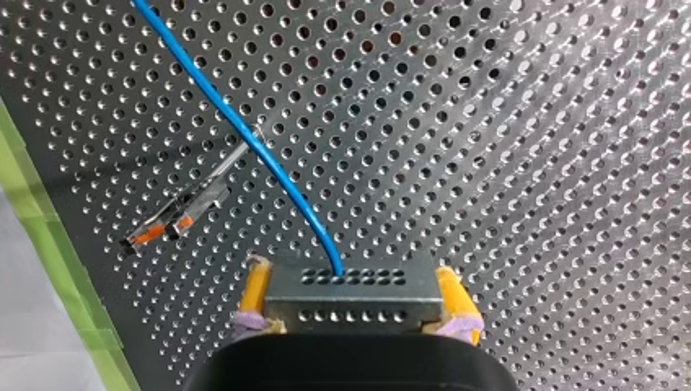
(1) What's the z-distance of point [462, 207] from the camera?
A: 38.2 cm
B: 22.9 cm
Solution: A
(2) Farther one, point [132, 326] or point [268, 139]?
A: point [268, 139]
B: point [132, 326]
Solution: B
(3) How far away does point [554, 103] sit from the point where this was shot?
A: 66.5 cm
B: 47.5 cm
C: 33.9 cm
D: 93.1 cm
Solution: C
